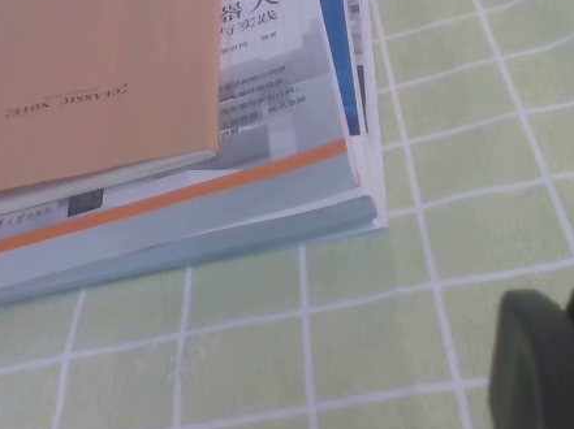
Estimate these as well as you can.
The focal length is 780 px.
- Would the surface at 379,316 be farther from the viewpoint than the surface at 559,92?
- No
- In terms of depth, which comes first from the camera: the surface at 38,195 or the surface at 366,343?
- The surface at 366,343
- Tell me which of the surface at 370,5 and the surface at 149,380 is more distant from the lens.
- The surface at 370,5
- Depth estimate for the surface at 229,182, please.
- 12.1 inches
